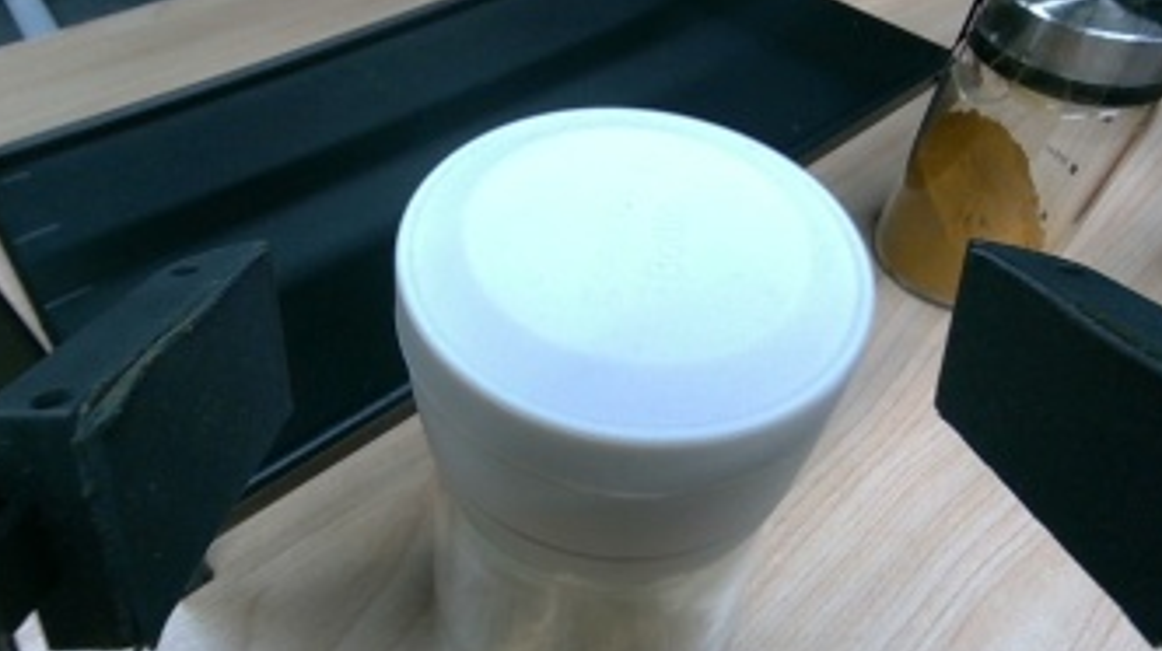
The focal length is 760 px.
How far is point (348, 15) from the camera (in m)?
0.432
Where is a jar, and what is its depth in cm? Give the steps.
Position in the image: (1086, 26)
Opposite edges: (944, 77), (1109, 176)
Size in the image = sqrt((1109 - 944)^2 + (176 - 77)^2) = 192 px
Real size ≈ 5.8 cm
Depth = focal length * real size / size in the image = 760 * 5.8 / 192 = 23.0 cm
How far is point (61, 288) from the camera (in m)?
0.255
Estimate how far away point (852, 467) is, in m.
0.204
